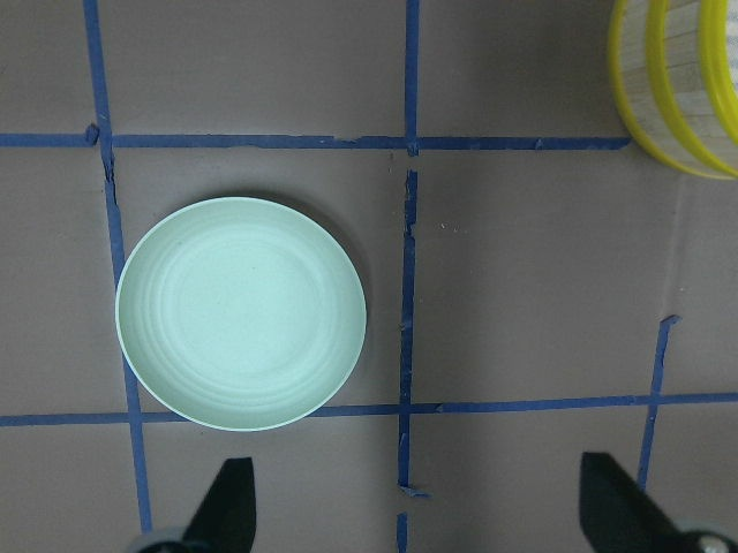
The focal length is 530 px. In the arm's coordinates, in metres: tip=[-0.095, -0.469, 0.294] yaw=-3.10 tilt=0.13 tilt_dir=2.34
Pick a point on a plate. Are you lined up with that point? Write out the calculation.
Plate: at (242, 308)
Going straight down, the gripper lands at: (360, 278)
Offset right in the picture: about -0.100 m
Offset up in the picture: about -0.027 m
Picture right, in the arm's axes = (cos(yaw), sin(yaw)) = (cos(-3.10), sin(-3.10)) = (-0.999, -0.042)
Picture up, in the arm's axes = (-sin(yaw), cos(yaw)) = (0.042, -0.999)
Move = offset right * picture right + offset up * picture up = -0.100 * (-0.999, -0.042) + (-0.027) * (0.042, -0.999) = (0.099, 0.031) m
Goal = tip + move = (-0.095, -0.469) + (0.099, 0.031) = (0.004, -0.438) m
Distance to move = sqrt(0.099^2 + 0.031^2) = 0.104 m
Lined up (within 0.02 m)? 0.104 >= 0.02, so no
